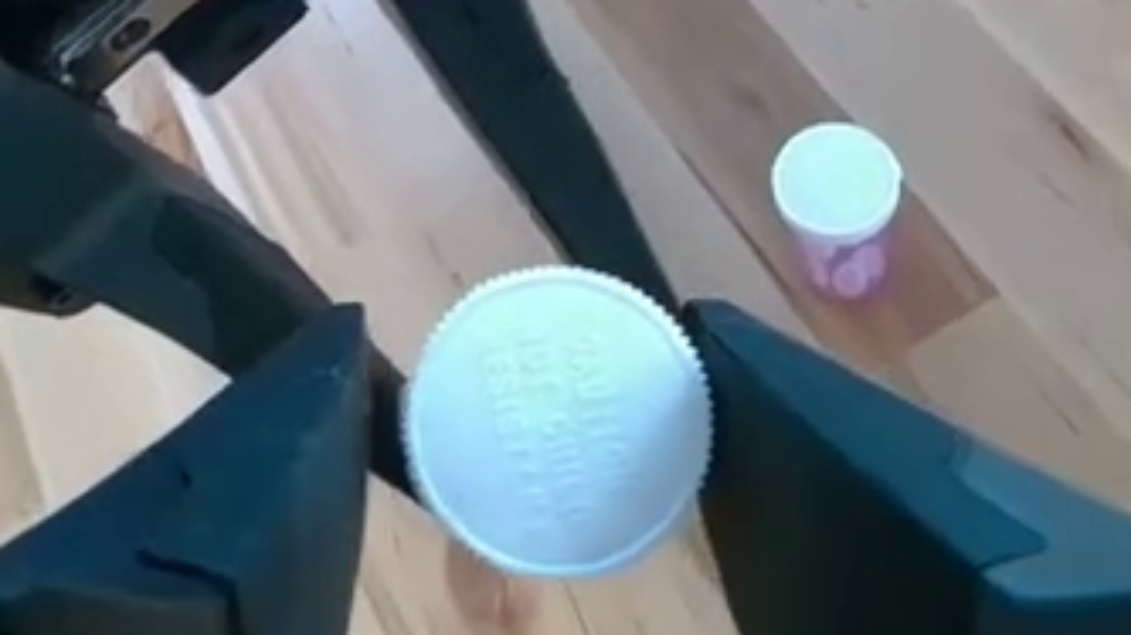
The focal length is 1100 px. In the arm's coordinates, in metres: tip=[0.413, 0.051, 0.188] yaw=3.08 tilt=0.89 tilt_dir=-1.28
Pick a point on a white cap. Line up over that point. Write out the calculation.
White cap: at (558, 415)
Going straight down, the gripper lands at: (541, 344)
Gap right in the picture ≈ 0.004 m
Gap up in the picture ≈ -0.009 m
Picture right, in the arm's axes = (cos(yaw), sin(yaw)) = (cos(3.08), sin(3.08)) = (-0.998, 0.062)
Picture up, in the arm's axes = (-sin(yaw), cos(yaw)) = (-0.062, -0.998)
Move = gap right · picture right + gap up · picture up = 0.004 · (-0.998, 0.062) + (-0.009) · (-0.062, -0.998) = (-0.003, 0.009) m
New position = tip + move = (0.413, 0.051) + (-0.003, 0.009) = (0.410, 0.060) m
Length of the move = √((-0.003)² + 0.009²) = 0.009 m
Lined up before the move (within 0.02 m)? 0.009 < 0.02, so yes
